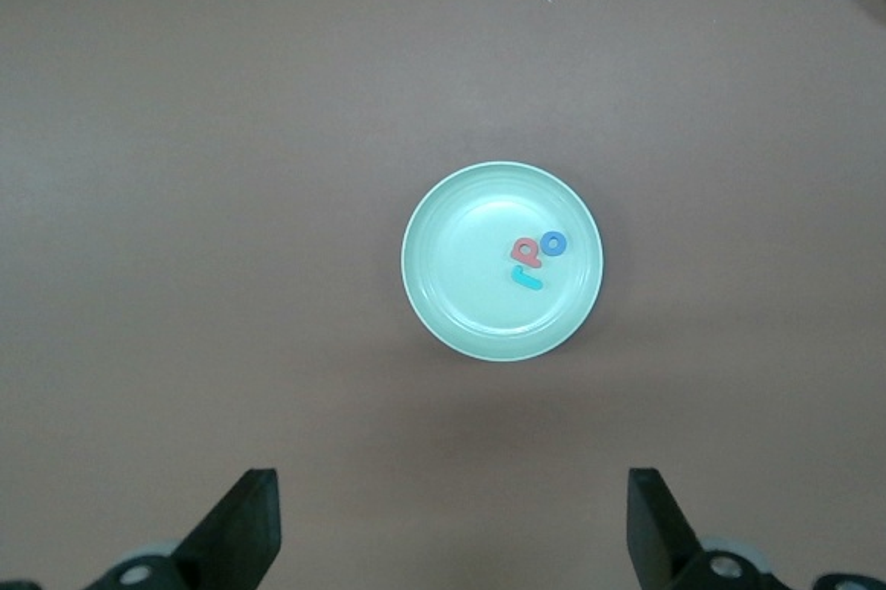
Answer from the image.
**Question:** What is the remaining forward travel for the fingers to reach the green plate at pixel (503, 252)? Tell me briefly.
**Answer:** The green plate at pixel (503, 252): 43.8 cm.

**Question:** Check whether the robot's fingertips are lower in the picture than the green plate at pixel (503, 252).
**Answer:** Yes.

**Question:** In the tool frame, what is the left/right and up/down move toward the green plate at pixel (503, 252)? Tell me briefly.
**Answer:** The move is 2.1 cm right and 3.0 cm up.

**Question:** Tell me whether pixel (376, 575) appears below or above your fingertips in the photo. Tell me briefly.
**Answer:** In the photo, pixel (376, 575) is below the fingertips.

